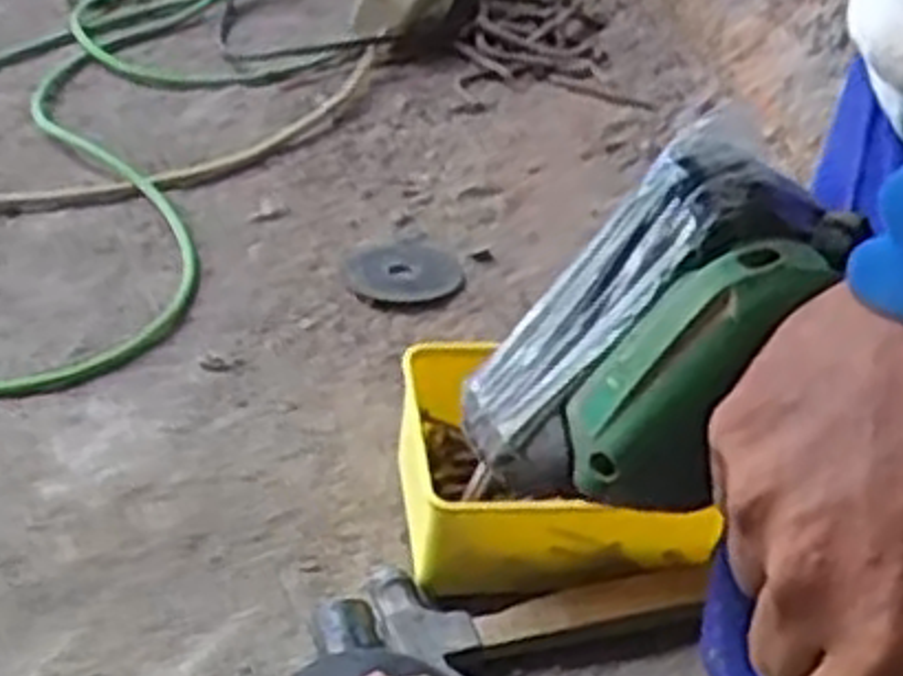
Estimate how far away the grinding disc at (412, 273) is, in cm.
86.0
